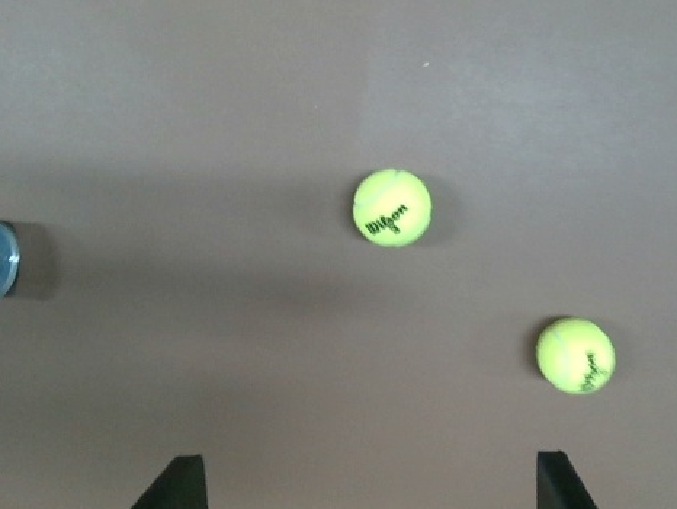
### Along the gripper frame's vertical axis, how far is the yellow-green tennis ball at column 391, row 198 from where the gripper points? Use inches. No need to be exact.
It's 3 inches up in the gripper's frame.

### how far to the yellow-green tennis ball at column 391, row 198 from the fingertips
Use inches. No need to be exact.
It measures 13 inches.

